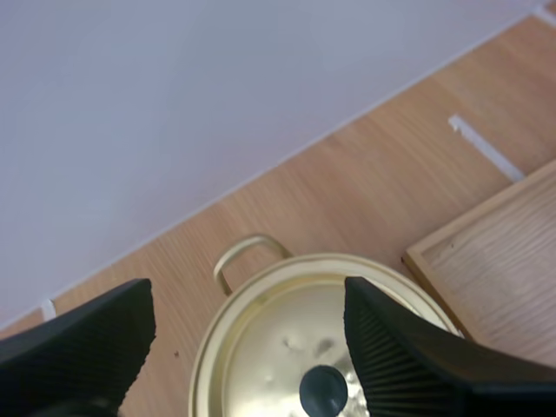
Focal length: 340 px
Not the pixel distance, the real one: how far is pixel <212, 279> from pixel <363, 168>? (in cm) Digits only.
18.2
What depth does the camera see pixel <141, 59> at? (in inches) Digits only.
7.8
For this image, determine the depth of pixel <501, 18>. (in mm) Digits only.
354
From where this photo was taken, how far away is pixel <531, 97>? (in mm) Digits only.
332
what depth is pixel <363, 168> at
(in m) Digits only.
0.336
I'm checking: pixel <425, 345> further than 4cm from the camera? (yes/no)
Yes.
